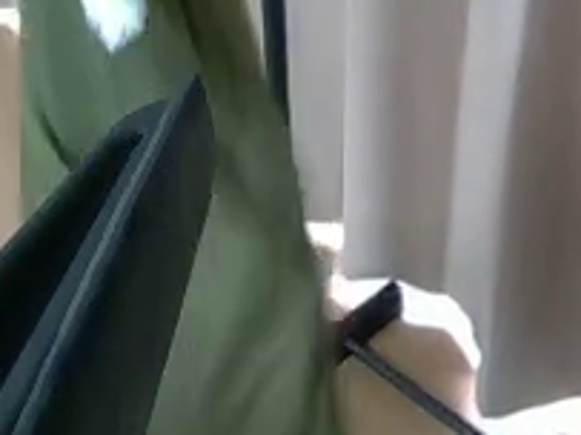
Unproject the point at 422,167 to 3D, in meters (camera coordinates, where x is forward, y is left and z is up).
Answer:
(1.167, -0.170, 0.064)

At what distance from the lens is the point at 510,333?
1075 millimetres

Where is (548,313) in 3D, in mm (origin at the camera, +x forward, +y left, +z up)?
(1062, -304, -114)

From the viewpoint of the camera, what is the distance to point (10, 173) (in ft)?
5.515

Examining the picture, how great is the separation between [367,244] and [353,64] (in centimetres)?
30.7

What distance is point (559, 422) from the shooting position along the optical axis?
115.6cm

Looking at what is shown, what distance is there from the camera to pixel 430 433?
3.865 ft

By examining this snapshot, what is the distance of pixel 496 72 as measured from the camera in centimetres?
81.5

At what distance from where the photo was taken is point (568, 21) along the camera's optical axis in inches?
31.58

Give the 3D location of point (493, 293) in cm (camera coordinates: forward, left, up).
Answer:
(101.5, -22.8, -8.5)

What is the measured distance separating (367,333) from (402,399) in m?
0.122

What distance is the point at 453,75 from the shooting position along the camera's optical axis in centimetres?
104.7

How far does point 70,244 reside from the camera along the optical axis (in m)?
0.143

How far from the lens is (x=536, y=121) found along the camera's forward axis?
875 mm
